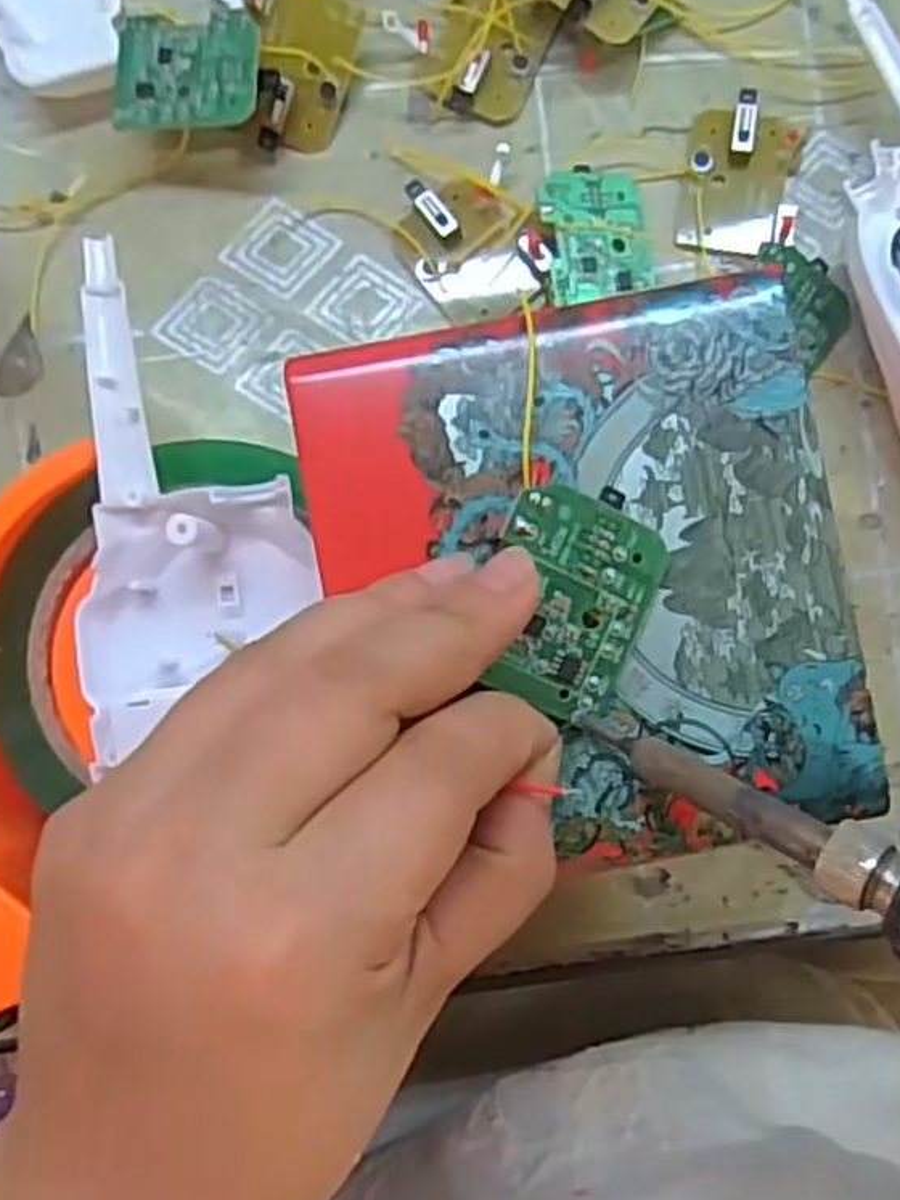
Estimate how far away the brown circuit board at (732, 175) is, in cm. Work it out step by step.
Edges: (745, 88), (743, 261)
True span ≈ 5.1 cm
Apparent span = √((745 - 743)² + (261 - 88)²) = 173 px
Focal length ≈ 1030 px
Depth = focal length · true span / apparent span = 1030 · 5.1 / 173 = 30.4 cm
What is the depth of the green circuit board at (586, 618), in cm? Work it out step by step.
Edges: (611, 502), (522, 700)
True span ≈ 4.3 cm
Apparent span = √((611 - 522)² + (700 - 502)²) = 217 px
Depth = focal length · true span / apparent span = 1030 · 4.3 / 217 = 20.4 cm
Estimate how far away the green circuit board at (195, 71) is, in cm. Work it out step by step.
Edges: (115, 71), (259, 71)
True span ≈ 4.0 cm
Apparent span = 259 - 115 = 144 px
Depth = focal length · true span / apparent span = 1030 · 4.0 / 144 = 28.6 cm
